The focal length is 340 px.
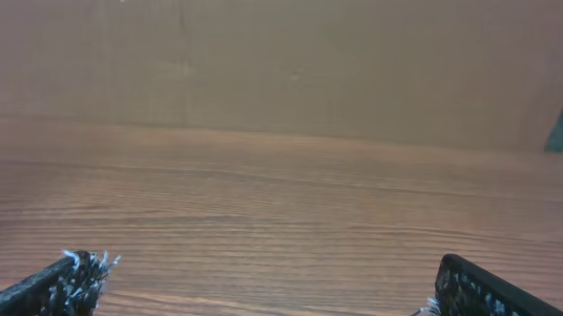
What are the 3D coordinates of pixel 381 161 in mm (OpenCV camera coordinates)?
(162, 4, 559)

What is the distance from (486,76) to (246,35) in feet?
1.364

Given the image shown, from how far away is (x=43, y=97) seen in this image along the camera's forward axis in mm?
614

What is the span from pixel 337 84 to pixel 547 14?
0.344m

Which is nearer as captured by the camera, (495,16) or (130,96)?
(495,16)

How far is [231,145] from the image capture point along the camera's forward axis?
1.888 feet

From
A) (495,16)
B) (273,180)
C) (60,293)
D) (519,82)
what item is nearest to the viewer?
(60,293)

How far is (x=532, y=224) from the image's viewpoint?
17.06 inches

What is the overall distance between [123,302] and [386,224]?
0.958 ft

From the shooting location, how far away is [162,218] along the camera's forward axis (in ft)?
1.295

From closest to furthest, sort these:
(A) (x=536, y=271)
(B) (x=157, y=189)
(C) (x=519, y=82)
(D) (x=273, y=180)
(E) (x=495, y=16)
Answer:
(A) (x=536, y=271) → (B) (x=157, y=189) → (D) (x=273, y=180) → (E) (x=495, y=16) → (C) (x=519, y=82)

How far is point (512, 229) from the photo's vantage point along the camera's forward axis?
422mm

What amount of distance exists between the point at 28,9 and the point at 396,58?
2.047ft

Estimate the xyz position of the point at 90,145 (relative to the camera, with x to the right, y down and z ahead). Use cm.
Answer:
(-31.1, -2.1, 54.4)

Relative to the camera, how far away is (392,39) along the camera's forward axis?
22.03 inches

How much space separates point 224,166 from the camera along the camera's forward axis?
511mm

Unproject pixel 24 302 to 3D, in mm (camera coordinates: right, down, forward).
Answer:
(-50, 28, 66)

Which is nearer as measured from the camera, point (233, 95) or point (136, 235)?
point (136, 235)

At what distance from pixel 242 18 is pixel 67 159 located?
1.143 feet

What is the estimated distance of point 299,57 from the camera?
57.5cm

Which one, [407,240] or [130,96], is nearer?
[407,240]

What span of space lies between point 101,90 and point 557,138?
84.1 cm

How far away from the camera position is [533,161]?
59.6 centimetres
